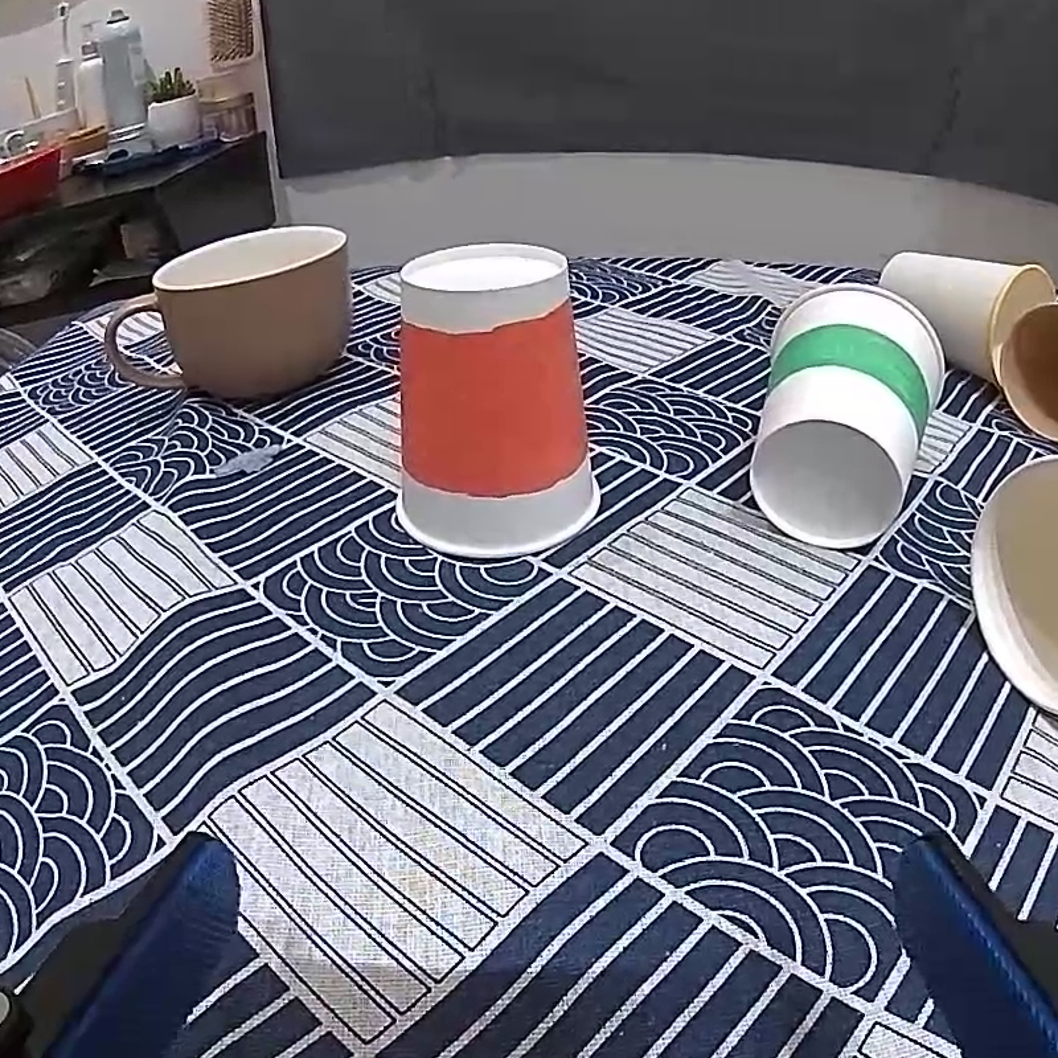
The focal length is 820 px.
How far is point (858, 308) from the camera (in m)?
0.280
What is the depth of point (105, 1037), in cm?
6.8
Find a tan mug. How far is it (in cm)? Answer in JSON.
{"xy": [253, 312], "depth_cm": 33.0}
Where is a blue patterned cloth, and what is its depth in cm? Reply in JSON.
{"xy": [431, 808], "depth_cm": 19.4}
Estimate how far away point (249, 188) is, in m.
0.883
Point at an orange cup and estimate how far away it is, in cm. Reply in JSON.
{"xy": [491, 398], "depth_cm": 24.2}
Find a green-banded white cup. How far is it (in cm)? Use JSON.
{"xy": [848, 411], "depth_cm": 24.3}
